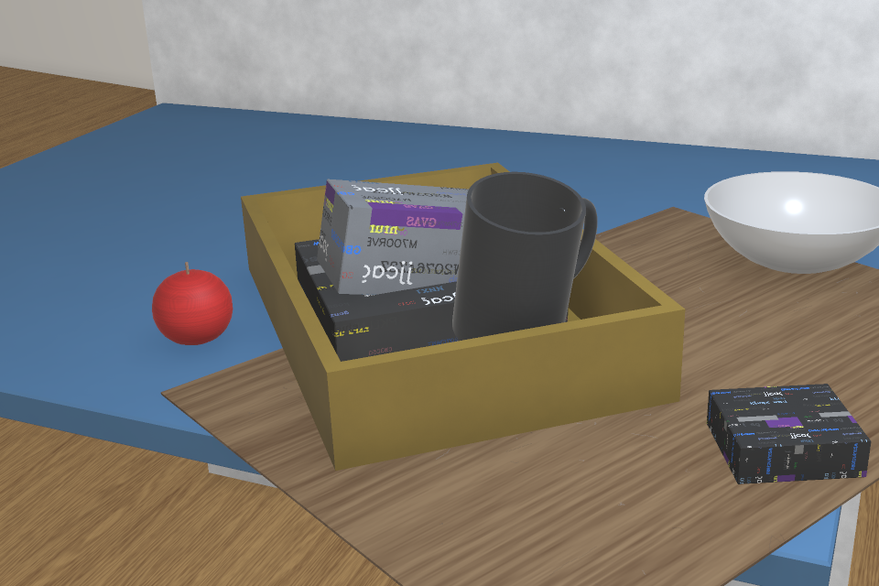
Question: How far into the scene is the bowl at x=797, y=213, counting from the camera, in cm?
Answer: Its depth is about 110.8 centimetres.

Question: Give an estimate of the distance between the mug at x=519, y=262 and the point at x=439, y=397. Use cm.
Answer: Roughly 10.6 centimetres in a straight line.

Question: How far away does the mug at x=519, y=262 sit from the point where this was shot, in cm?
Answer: It's about 74.7 centimetres away.

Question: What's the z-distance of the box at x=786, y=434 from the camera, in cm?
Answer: 71.8 centimetres or so.

